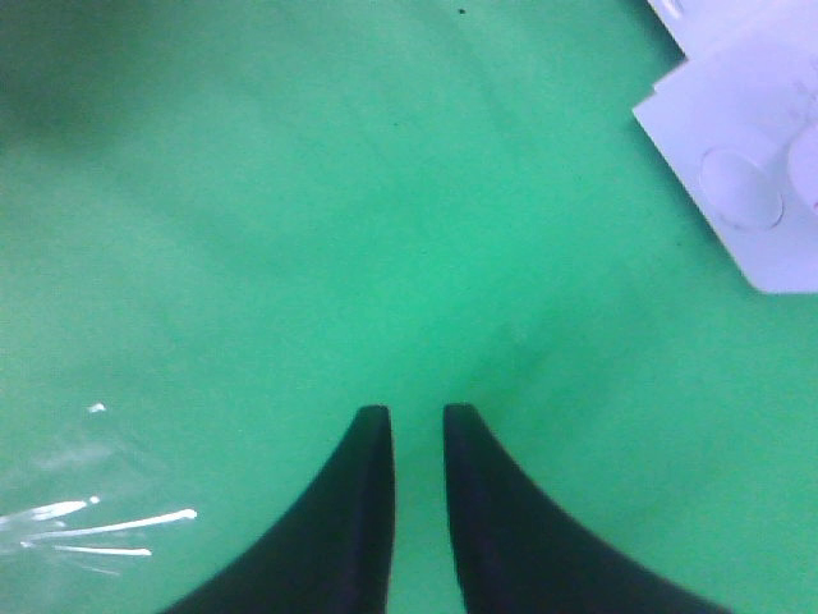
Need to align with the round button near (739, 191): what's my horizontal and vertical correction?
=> 11.8 cm to the right; 2.1 cm up
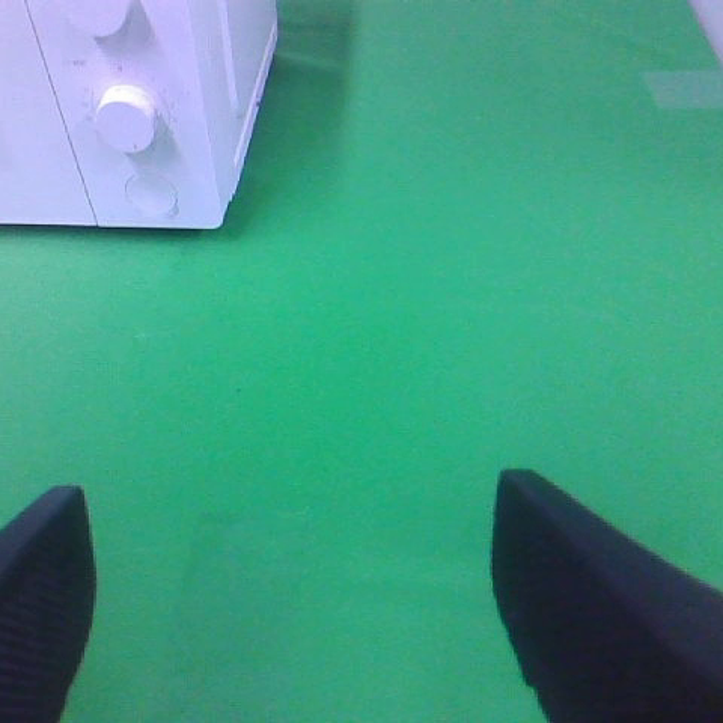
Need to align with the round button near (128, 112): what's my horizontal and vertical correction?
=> 8.0 cm to the left; 3.5 cm up
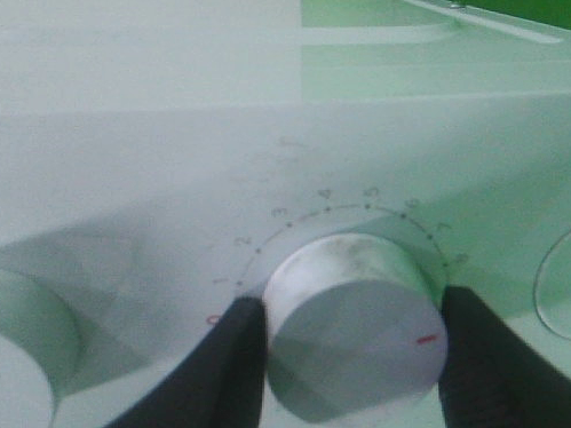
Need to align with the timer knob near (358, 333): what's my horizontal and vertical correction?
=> 0.3 cm to the right; 0.7 cm up
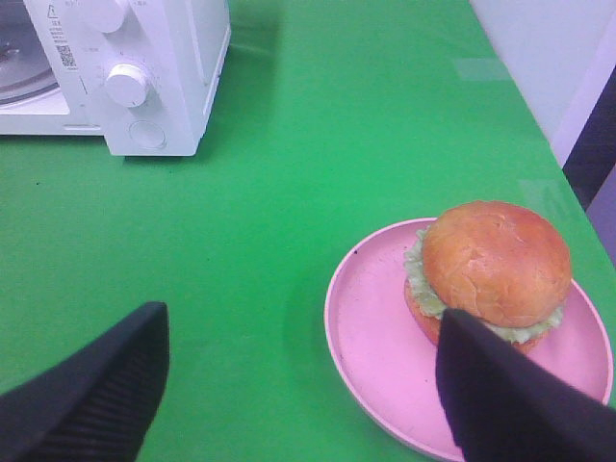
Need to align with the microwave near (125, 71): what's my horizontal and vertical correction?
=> 15.6 cm to the left; 3.6 cm up
